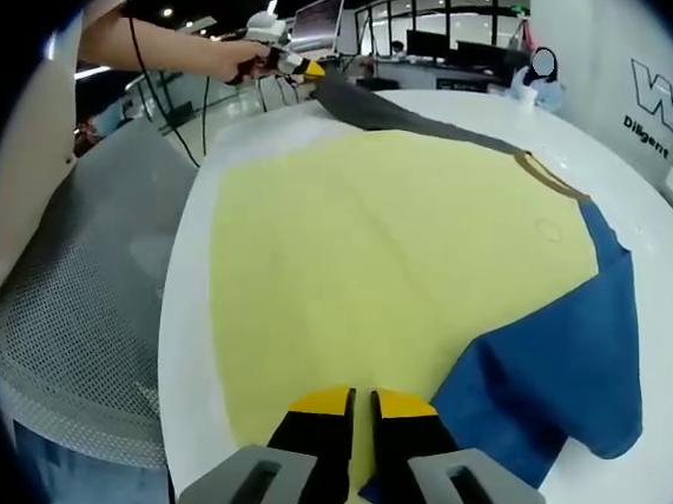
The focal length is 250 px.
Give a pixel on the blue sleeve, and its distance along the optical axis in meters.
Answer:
[558, 369], 0.080 meters

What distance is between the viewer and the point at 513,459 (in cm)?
6.9

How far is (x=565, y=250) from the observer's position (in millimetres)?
152

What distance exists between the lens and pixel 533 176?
236 millimetres

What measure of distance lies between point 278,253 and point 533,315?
0.607 ft

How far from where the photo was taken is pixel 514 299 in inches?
5.41

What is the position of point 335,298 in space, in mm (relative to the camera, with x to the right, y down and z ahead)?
(-1, 30, 160)

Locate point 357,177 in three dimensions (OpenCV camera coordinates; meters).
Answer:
(0.022, -0.081, 0.263)

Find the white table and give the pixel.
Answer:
[662,322]

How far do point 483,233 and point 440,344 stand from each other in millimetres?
107

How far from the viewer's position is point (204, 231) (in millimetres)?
239

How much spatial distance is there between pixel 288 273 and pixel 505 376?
0.154 metres

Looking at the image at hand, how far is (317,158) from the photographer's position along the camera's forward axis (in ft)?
1.020

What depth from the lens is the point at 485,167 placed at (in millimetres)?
251

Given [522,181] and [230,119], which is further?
[230,119]

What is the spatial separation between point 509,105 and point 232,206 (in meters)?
0.861

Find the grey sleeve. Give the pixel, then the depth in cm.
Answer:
[403, 113], 39.1 cm

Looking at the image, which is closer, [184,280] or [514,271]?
[514,271]

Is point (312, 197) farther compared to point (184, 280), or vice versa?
point (312, 197)

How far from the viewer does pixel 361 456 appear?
0.091 m
